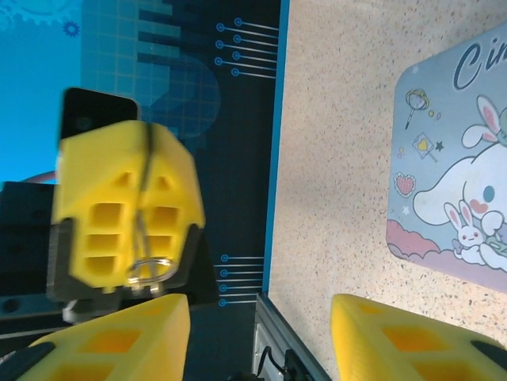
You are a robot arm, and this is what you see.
Splitting the picture with one vertical line so the thin metal key at x=143, y=237 and the cartoon character at x=460, y=159 land on different sides, which side gets the cartoon character at x=460, y=159: right or left?
Answer: right
From which side should air be blown at the thin metal key at x=143, y=237 to move it away from the photo's middle, left or right?
Answer: right
Would a camera move just long enough to touch the thin metal key at x=143, y=237 be too short to touch the cartoon character at x=460, y=159?
Answer: yes
If this image loads line by line from the top down, which of the thin metal key at x=143, y=237 or the cartoon character at x=460, y=159 appears on screen first?
Answer: the cartoon character
